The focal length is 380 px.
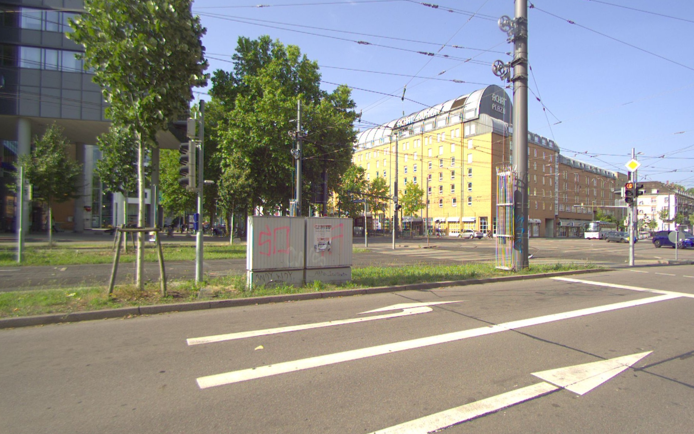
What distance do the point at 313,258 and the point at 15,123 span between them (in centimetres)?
4147

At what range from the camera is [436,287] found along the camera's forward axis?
8181 millimetres

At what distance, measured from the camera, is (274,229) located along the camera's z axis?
25.9 ft

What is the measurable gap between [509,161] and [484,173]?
65.5m

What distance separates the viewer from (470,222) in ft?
247

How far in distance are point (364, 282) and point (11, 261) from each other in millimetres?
13530

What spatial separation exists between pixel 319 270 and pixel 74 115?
113 ft

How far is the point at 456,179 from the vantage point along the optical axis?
3077 inches

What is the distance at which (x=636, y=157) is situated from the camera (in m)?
15.0

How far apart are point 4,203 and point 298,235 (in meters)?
38.4

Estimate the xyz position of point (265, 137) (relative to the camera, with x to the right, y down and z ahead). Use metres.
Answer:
(-7.25, -6.81, 33.92)

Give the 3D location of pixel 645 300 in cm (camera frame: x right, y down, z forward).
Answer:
(580, 156, 721)

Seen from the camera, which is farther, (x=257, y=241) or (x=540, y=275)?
(x=540, y=275)

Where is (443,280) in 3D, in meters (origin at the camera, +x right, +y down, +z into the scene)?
(2.26, 1.42, 8.78)

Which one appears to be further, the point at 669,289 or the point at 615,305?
the point at 669,289

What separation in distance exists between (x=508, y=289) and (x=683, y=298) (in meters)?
3.29

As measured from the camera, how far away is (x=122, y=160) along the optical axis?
18243 mm

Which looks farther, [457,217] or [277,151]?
[457,217]

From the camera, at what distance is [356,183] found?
6132cm

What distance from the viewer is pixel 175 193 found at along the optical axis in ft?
191

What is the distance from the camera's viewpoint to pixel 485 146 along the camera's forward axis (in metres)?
72.3

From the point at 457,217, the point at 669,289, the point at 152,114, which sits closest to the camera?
the point at 152,114

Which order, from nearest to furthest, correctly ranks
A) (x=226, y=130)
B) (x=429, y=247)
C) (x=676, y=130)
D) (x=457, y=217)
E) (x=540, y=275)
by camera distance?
(x=540, y=275)
(x=676, y=130)
(x=429, y=247)
(x=226, y=130)
(x=457, y=217)
